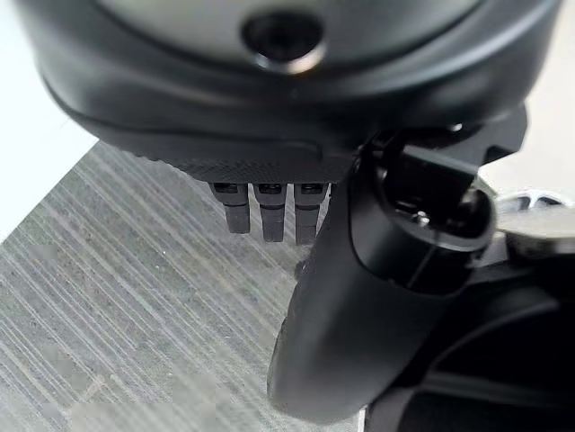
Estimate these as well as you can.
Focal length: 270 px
The surface at (x=29, y=355) has a depth from the camera of 56 cm.
The depth of the surface at (x=530, y=292) is 7 cm.
The surface at (x=420, y=97) sits 5 cm from the camera.
The surface at (x=149, y=369) is at a depth of 56 cm.
Measured point to point, the surface at (x=136, y=257) and the surface at (x=116, y=176) are 18 cm apart.
